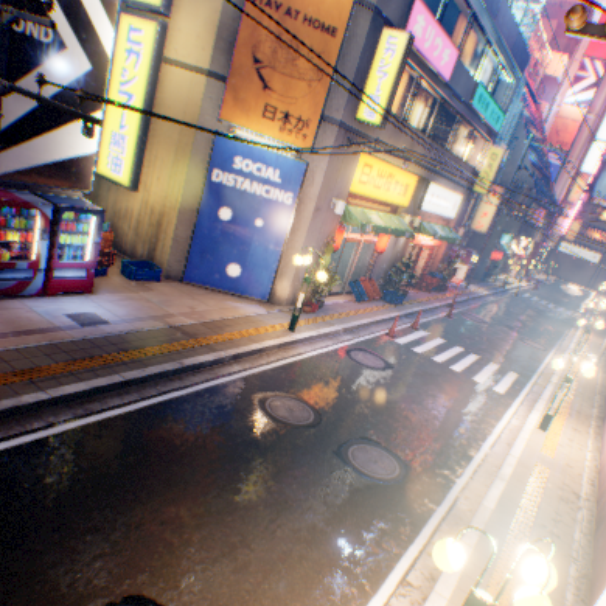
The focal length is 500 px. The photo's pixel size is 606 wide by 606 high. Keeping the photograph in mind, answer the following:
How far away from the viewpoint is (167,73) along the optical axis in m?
14.7

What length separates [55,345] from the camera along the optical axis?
961cm

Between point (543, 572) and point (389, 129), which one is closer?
point (543, 572)

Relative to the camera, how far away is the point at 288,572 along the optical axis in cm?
612

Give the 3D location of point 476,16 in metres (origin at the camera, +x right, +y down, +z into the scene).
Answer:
(6.66, -10.76, 19.60)

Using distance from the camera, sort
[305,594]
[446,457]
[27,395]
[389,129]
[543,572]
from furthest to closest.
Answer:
[389,129], [446,457], [27,395], [305,594], [543,572]

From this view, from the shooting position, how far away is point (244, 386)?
10.7m

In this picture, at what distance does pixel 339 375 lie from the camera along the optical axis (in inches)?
506

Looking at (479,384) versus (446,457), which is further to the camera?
(479,384)

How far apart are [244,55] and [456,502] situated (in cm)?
1206

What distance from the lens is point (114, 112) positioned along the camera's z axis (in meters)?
15.6

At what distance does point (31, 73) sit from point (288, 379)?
26.0ft

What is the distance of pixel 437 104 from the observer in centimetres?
2132

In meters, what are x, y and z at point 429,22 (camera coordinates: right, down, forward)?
(4.09, -8.80, 16.47)

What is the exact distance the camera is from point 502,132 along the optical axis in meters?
32.7

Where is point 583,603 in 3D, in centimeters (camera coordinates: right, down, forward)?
(414, 444, 665)

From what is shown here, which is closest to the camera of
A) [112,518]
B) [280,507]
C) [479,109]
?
[112,518]

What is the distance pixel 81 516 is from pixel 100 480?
71 cm

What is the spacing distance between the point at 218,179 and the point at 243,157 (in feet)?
3.03

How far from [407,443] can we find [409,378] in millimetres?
4005

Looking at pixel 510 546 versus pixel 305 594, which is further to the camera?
pixel 510 546

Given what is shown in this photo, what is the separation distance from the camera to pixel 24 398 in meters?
7.78

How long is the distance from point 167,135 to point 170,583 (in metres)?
12.5
